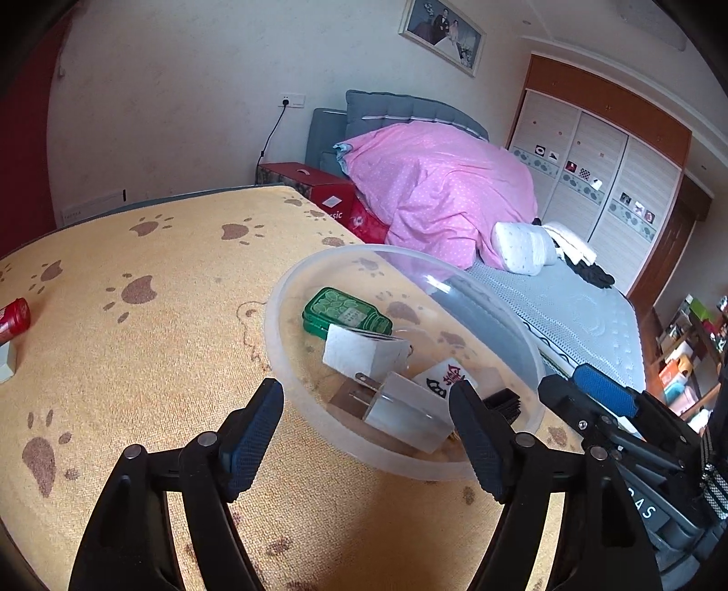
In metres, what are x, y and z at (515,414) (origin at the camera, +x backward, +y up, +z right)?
(-0.173, -0.077, 0.110)

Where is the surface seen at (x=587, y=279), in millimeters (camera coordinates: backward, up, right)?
(-1478, 203, 1538)

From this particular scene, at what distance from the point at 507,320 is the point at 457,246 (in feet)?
2.813

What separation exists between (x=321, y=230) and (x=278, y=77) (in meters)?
1.436

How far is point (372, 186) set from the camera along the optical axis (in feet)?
4.148

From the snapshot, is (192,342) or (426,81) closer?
(192,342)

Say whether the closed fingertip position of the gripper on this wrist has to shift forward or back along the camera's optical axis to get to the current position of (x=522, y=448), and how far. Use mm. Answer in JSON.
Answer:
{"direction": "back", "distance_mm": 64}

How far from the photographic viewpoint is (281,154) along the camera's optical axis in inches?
55.94

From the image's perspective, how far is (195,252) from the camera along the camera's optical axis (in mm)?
257

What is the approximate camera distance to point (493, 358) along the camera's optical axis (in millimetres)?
247

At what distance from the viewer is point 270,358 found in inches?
6.03

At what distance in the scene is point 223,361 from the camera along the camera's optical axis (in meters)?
0.175

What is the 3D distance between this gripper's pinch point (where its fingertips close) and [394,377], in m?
0.023

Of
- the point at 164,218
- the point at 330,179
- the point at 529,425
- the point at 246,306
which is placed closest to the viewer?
the point at 529,425

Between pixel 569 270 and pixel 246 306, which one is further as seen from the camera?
pixel 569 270

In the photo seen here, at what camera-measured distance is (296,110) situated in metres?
1.299

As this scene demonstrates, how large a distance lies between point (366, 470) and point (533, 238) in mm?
1400

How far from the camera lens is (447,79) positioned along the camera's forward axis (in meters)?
1.734

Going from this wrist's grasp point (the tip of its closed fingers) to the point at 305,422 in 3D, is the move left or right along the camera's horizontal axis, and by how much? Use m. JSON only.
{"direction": "left", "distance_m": 0.036}

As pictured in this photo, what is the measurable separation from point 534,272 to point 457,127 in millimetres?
1488

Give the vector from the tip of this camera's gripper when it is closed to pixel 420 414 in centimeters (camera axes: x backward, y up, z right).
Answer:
(-0.5, -2.0, 2.9)

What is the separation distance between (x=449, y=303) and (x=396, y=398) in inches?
7.03

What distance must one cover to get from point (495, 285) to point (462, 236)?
0.242 metres

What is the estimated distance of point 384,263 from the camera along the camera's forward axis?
1.023ft

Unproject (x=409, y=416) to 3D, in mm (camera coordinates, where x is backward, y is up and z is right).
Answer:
(-139, -56, 23)

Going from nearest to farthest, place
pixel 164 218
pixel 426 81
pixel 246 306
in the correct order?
pixel 246 306
pixel 164 218
pixel 426 81

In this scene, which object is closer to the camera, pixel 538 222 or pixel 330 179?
pixel 330 179
